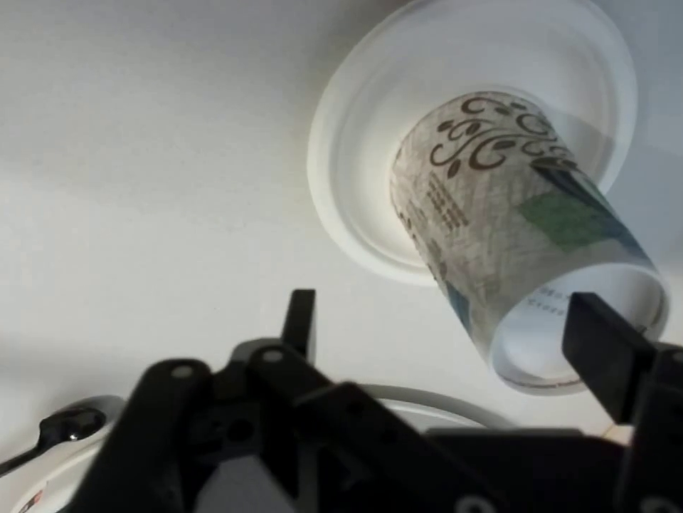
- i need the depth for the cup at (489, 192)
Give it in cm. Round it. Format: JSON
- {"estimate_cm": 18}
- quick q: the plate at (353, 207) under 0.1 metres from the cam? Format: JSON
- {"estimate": false}
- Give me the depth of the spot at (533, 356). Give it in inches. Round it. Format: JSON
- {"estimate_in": 7}
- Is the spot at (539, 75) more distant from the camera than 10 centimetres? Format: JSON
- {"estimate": true}
